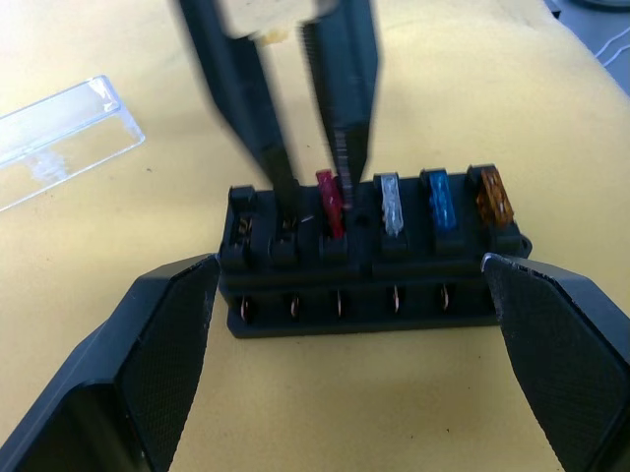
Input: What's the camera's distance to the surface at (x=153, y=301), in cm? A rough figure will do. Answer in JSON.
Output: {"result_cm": 7}
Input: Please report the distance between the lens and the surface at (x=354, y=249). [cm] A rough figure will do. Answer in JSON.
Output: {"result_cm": 11}
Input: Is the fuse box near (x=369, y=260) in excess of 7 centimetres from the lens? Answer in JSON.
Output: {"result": true}
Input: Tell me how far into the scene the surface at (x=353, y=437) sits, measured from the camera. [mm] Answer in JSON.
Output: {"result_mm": 107}
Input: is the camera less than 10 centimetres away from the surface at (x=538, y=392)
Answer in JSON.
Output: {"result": true}
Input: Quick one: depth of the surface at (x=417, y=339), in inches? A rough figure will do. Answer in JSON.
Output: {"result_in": 5}
